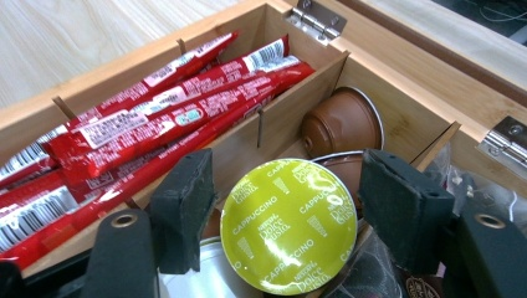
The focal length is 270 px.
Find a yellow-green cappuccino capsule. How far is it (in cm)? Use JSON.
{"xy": [288, 231], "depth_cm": 10.0}
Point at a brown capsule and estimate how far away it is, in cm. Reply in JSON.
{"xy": [341, 121], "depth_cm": 15.4}
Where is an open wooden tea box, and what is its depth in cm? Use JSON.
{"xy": [388, 83], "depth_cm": 14.8}
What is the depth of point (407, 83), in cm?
14.8
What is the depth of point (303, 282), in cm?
9.1
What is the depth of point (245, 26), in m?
0.181
